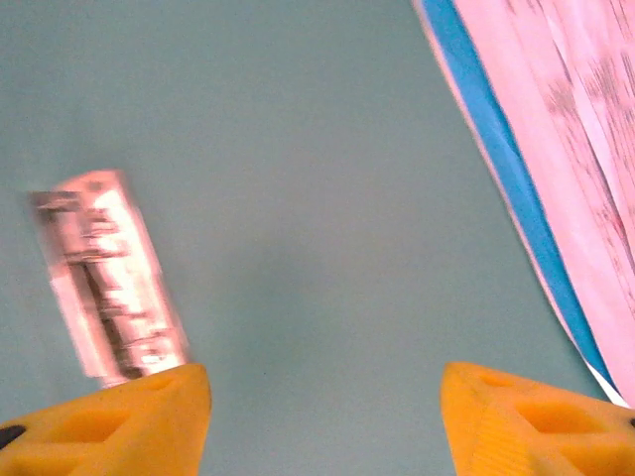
To place a cup beside the files on the side away from the blurred white printed strip, should it go left or right of the files in the image?
A: left B: right
B
With image x growing to the right, if the target is the blurred white printed strip and the gripper is at the folder, is the error (target x minus gripper x) positive or negative?
A: negative B: positive
A
In top-left-origin pixel coordinates, would checking whether the y of the blurred white printed strip exceeds the y of the folder return true?
A: yes B: no
A
From the camera's perspective, should a hand pushing the files sideways toward the gripper start on its right or left side?
A: left B: right
B
To slip past the folder without contact, should the gripper travel along the right or left part of the frame?
A: right B: left
B
